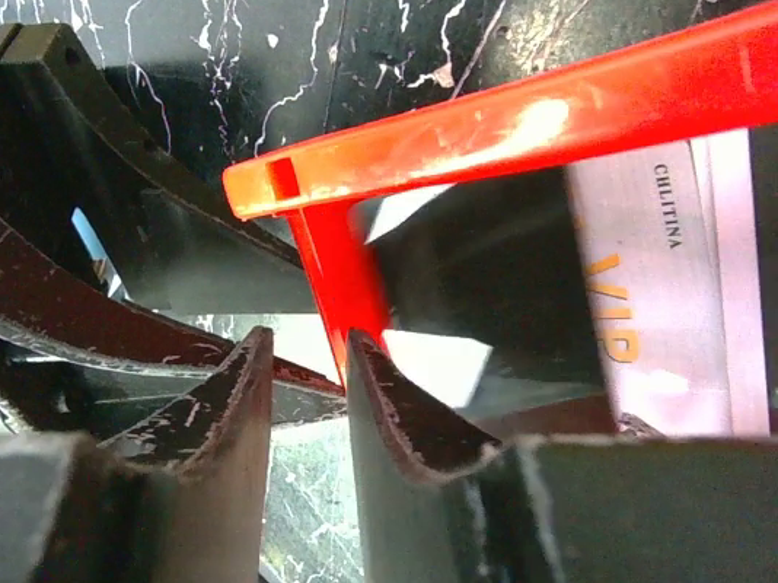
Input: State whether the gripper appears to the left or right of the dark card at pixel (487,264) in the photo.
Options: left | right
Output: left
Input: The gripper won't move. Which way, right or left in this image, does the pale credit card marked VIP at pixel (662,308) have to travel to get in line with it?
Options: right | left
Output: left
